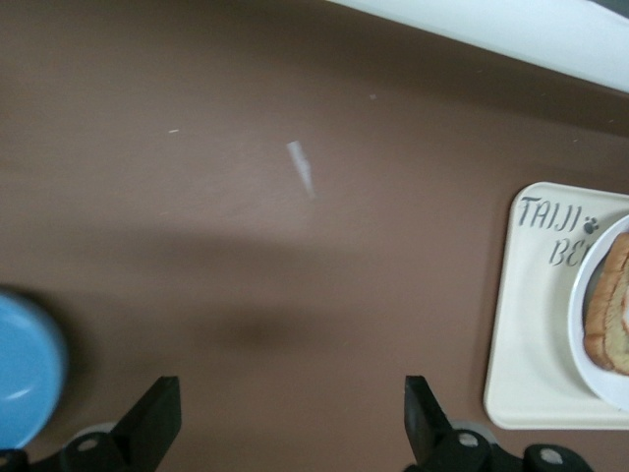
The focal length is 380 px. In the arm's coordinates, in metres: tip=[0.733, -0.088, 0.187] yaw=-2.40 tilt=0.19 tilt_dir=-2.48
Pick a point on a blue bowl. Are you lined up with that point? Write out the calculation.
Blue bowl: pixel (33, 354)
Spot straight below the gripper: (267, 287)
Gap right in the picture ~ -0.189 m
Gap up in the picture ~ -0.039 m
Picture right, in the arm's axes = (cos(yaw), sin(yaw)) = (cos(-2.40), sin(-2.40)) = (-0.737, -0.675)
Picture up, in the arm's axes = (-sin(yaw), cos(yaw)) = (0.675, -0.737)
Move = gap right * picture right + gap up * picture up = -0.189 * (-0.737, -0.675) + (-0.039) * (0.675, -0.737) = (0.113, 0.156) m
Goal = tip + move = (0.733, -0.088) + (0.113, 0.156) = (0.846, 0.068) m
Length of the move = sqrt(0.113**2 + 0.156**2) = 0.193 m
Lined up (within 0.02 m)? 0.193 >= 0.02, so no
